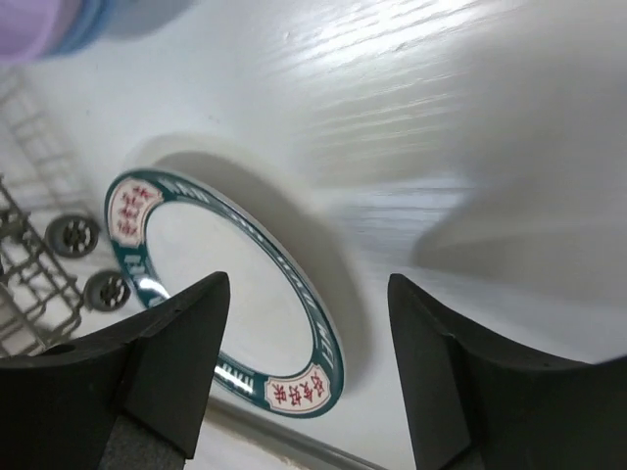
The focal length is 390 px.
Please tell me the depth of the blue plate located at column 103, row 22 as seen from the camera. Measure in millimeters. 134
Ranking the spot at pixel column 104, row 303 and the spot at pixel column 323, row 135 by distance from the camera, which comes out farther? spot at pixel column 104, row 303
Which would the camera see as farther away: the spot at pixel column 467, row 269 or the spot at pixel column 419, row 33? spot at pixel column 467, row 269
